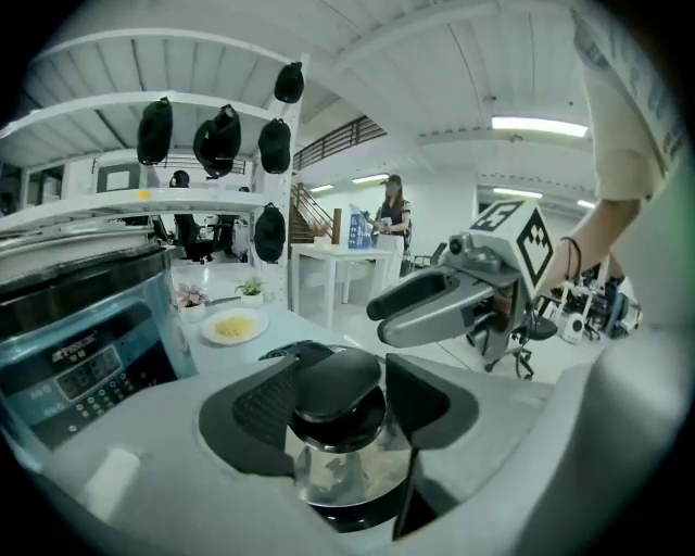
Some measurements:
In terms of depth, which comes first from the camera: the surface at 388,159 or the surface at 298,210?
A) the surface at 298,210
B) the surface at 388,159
B) the surface at 388,159

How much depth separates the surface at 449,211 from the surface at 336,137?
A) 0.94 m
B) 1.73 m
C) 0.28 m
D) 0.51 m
D) 0.51 m

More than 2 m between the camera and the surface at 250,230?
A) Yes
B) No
B) No

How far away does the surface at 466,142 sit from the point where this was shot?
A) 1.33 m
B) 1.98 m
B) 1.98 m

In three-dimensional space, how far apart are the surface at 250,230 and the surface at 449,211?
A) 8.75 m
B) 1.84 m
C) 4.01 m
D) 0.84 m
C) 4.01 m

